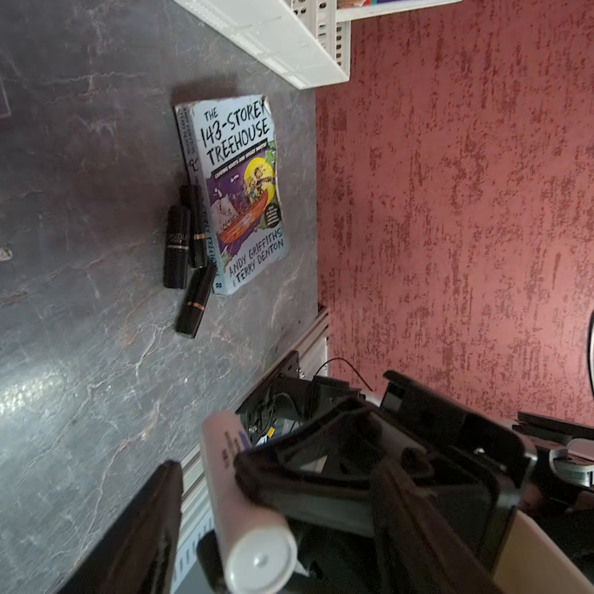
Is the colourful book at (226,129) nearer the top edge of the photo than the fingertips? yes
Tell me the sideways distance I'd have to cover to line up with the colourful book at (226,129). left by 2.1 in
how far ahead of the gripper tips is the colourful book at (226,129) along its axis 13.6 in
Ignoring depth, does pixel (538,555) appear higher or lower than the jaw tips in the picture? lower
